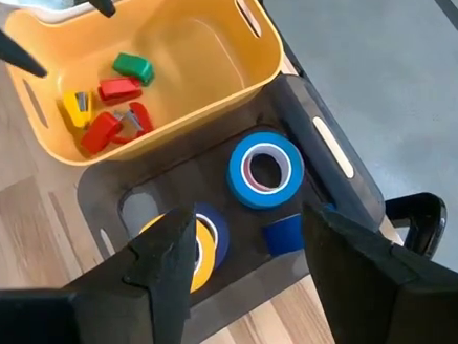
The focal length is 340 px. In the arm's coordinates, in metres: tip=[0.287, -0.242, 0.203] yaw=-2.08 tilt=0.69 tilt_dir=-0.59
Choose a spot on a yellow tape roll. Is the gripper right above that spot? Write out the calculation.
Yellow tape roll: at (204, 266)
Going straight down, the gripper lands at: (218, 245)
Gap right in the image ≈ -0.011 m
Gap up in the image ≈ -0.017 m
Image right, in the arm's axes = (cos(yaw), sin(yaw)) = (cos(-2.08), sin(-2.08)) = (-0.487, -0.873)
Image up, in the arm's axes = (-sin(yaw), cos(yaw)) = (0.873, -0.487)
Move = gap right · image right + gap up · image up = -0.011 · (-0.487, -0.873) + (-0.017) · (0.873, -0.487) = (-0.009, 0.018) m
Target = tip + move = (0.287, -0.242) + (-0.009, 0.018) = (0.278, -0.224) m
Distance to move = √((-0.009)² + 0.018²) = 0.02012 m
Lined up (within 0.02 m)? 0.02012 ≥ 0.02, so no
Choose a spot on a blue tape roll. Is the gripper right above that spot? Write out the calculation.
Blue tape roll: at (264, 143)
Going straight down, the gripper lands at: (218, 245)
Gap right in the image ≈ 0.037 m
Gap up in the image ≈ 0.082 m
Image right, in the arm's axes = (cos(yaw), sin(yaw)) = (cos(-2.08), sin(-2.08)) = (-0.487, -0.873)
Image up, in the arm's axes = (-sin(yaw), cos(yaw)) = (0.873, -0.487)
Move = gap right · image right + gap up · image up = 0.037 · (-0.487, -0.873) + 0.082 · (0.873, -0.487) = (0.054, -0.072) m
Target = tip + move = (0.287, -0.242) + (0.054, -0.072) = (0.341, -0.314) m
Distance to move = √(0.054² + (-0.072)²) = 0.090 m
Lined up (within 0.02 m)? 0.090 ≥ 0.02, so no
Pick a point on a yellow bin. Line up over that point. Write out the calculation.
Yellow bin: at (192, 24)
Going straight down, the gripper lands at: (218, 245)
Gap right in the image ≈ -0.029 m
Gap up in the image ≈ 0.228 m
Image right, in the arm's axes = (cos(yaw), sin(yaw)) = (cos(-2.08), sin(-2.08)) = (-0.487, -0.873)
Image up, in the arm's axes = (-sin(yaw), cos(yaw)) = (0.873, -0.487)
Move = gap right · image right + gap up · image up = -0.029 · (-0.487, -0.873) + 0.228 · (0.873, -0.487) = (0.213, -0.086) m
Target = tip + move = (0.287, -0.242) + (0.213, -0.086) = (0.500, -0.328) m
Distance to move = √(0.213² + (-0.086)²) = 0.230 m
Lined up before the move (within 0.02 m)? 0.230 ≥ 0.02, so no
